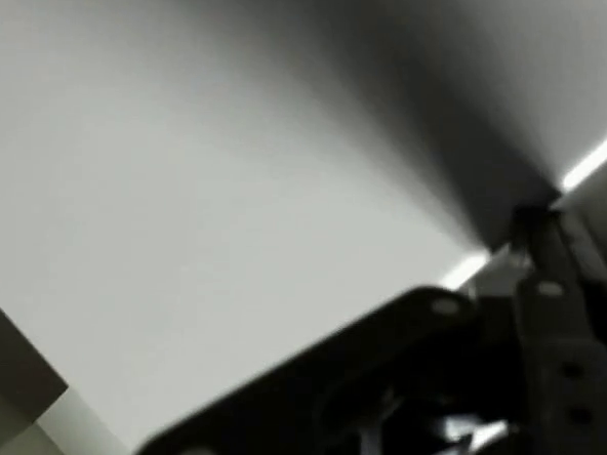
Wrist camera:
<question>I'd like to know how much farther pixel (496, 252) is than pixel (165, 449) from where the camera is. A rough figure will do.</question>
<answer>9 centimetres.</answer>
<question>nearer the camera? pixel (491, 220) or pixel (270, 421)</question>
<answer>Pixel (270, 421).</answer>
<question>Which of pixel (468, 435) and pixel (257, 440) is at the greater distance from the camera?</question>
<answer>Pixel (468, 435).</answer>
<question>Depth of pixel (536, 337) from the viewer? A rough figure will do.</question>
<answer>11 centimetres.</answer>
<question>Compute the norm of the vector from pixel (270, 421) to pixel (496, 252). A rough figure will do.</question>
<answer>10 centimetres.</answer>
